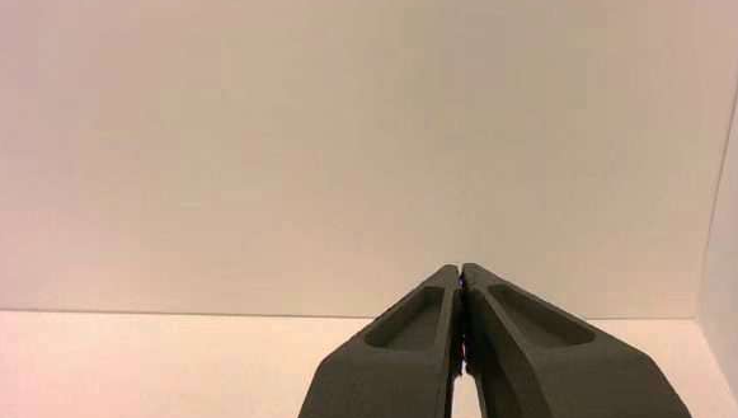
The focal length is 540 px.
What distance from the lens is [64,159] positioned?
533mm

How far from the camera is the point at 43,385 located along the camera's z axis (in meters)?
0.541

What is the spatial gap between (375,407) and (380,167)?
1.392ft

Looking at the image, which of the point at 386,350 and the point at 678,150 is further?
the point at 678,150

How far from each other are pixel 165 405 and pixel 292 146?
25.4 cm

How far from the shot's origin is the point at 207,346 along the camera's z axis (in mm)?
563

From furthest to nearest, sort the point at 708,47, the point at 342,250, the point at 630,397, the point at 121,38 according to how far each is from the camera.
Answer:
the point at 342,250, the point at 121,38, the point at 708,47, the point at 630,397

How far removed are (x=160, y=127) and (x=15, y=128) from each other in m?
0.135

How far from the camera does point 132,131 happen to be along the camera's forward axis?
511 millimetres

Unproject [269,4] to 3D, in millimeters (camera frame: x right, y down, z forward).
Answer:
(-79, -166, 441)

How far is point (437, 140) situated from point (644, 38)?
0.192m

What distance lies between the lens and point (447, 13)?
0.425m

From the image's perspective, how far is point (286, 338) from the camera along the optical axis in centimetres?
55.9

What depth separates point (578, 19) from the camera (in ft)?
1.359

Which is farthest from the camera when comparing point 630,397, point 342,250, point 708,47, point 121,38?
point 342,250

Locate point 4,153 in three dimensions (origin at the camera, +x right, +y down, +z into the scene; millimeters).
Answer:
(-335, -53, 538)

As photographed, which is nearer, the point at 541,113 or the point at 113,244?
the point at 541,113

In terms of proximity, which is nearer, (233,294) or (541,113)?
(541,113)

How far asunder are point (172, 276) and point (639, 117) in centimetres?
47.9

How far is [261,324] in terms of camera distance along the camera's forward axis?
58.4 cm

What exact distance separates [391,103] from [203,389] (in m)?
0.309

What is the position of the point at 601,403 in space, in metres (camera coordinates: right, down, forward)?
(0.031, 0.026, 0.070)

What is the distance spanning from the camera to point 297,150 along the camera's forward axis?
0.497 meters
